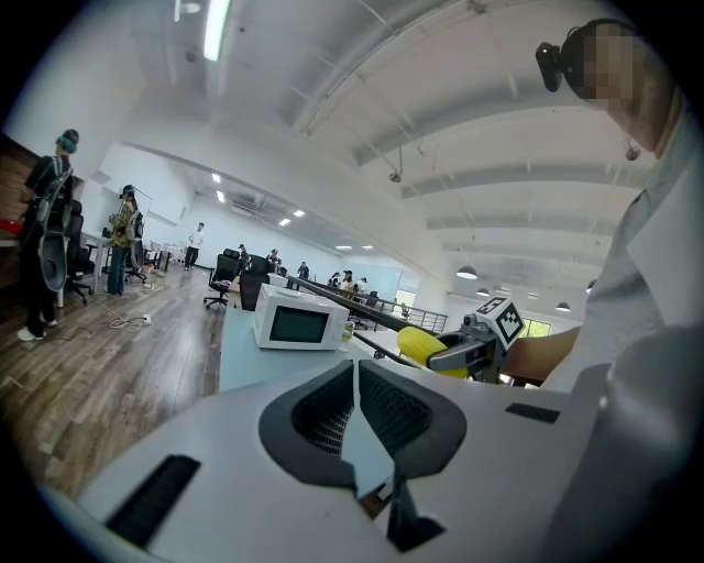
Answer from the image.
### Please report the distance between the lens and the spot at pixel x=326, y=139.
250.4 centimetres or so.

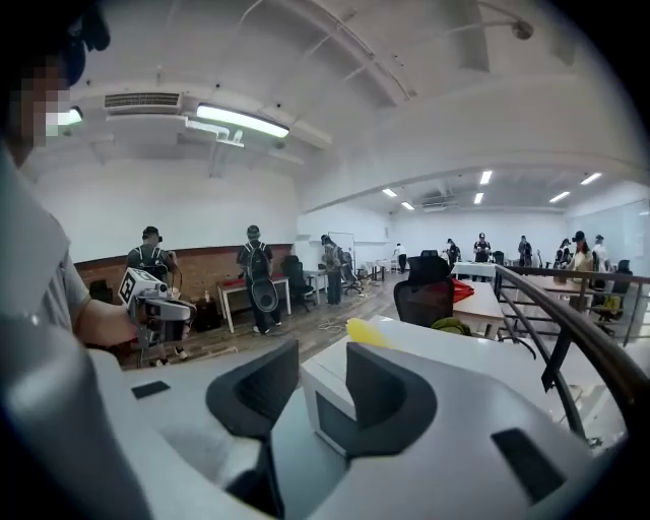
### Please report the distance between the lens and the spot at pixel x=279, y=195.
321.5 centimetres or so.

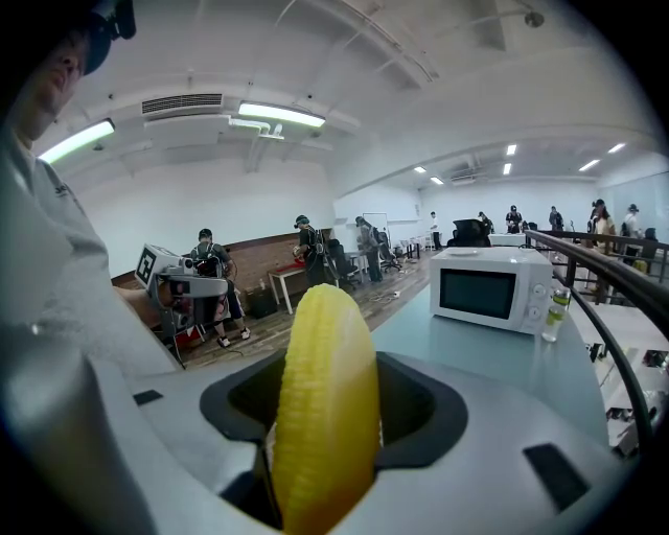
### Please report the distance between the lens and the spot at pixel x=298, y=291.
345.4 centimetres or so.

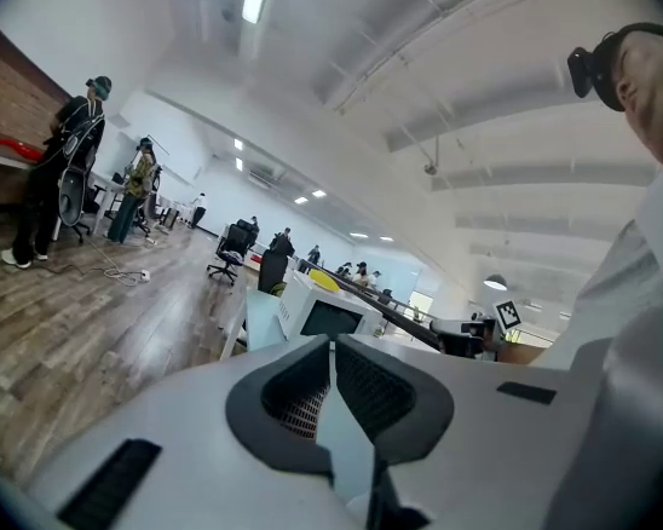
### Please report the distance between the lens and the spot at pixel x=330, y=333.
80.7 centimetres or so.

